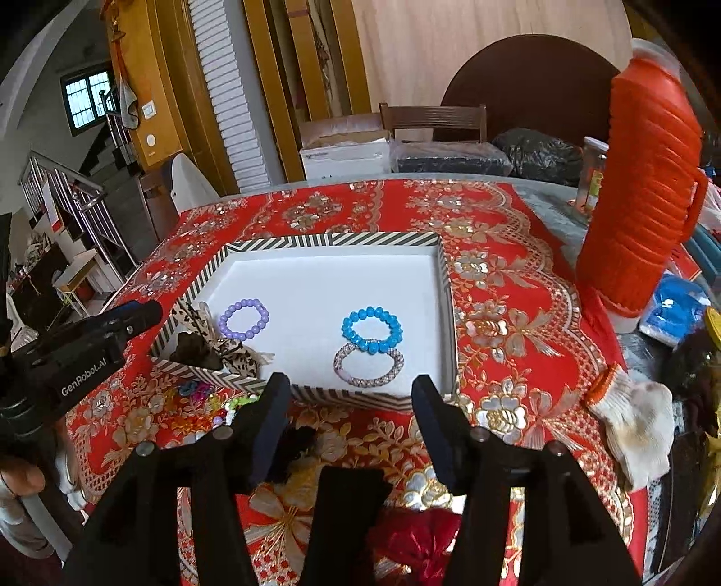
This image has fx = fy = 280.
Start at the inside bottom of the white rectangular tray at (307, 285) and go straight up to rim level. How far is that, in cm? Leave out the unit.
3.2
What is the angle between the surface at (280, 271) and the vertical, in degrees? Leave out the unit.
88
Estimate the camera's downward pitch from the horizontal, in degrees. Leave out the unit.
42
